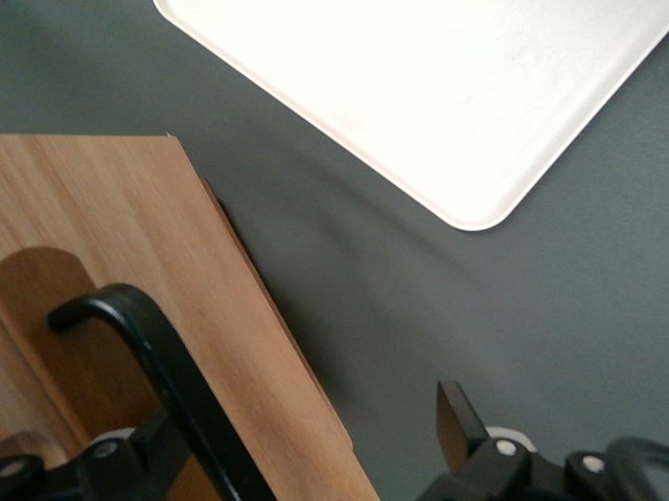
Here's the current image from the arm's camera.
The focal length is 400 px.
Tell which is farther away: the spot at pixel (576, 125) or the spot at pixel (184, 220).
the spot at pixel (576, 125)
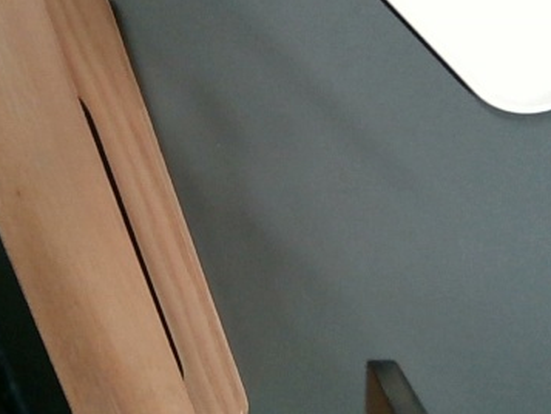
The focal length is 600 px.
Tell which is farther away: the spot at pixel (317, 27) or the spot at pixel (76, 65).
the spot at pixel (317, 27)
